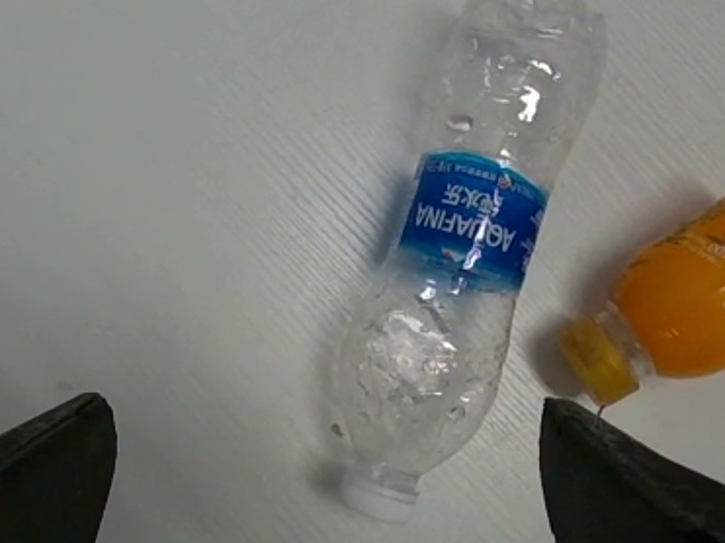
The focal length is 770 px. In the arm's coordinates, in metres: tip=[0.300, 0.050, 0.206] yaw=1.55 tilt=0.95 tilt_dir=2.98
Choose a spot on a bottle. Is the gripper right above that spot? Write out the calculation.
Bottle: at (425, 346)
Where the gripper would land: (261, 390)
Error right in the image ≈ 0.061 m
Error up in the image ≈ 0.017 m
Image right, in the arm's axes = (cos(yaw), sin(yaw)) = (cos(1.55), sin(1.55)) = (0.021, 1.000)
Image up, in the arm's axes = (-sin(yaw), cos(yaw)) = (-1.000, 0.021)
Move = error right · image right + error up · image up = 0.061 · (0.021, 1.000) + 0.017 · (-1.000, 0.021) = (-0.016, 0.061) m
Goal = tip + move = (0.300, 0.050) + (-0.016, 0.061) = (0.284, 0.111) m
Distance to move = √((-0.016)² + 0.061²) = 0.063 m
Lined up (within 0.02 m)? 0.063 ≥ 0.02, so no
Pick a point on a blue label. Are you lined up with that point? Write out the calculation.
Blue label: at (475, 213)
Where the gripper would land: (261, 390)
Error right in the image ≈ 0.078 m
Error up in the image ≈ 0.069 m
Image right, in the arm's axes = (cos(yaw), sin(yaw)) = (cos(1.55), sin(1.55)) = (0.021, 1.000)
Image up, in the arm's axes = (-sin(yaw), cos(yaw)) = (-1.000, 0.021)
Move = error right · image right + error up · image up = 0.078 · (0.021, 1.000) + 0.069 · (-1.000, 0.021) = (-0.067, 0.079) m
Goal = tip + move = (0.300, 0.050) + (-0.067, 0.079) = (0.233, 0.129) m
Distance to move = √((-0.067)² + 0.079²) = 0.104 m
Lined up (within 0.02 m)? 0.104 ≥ 0.02, so no
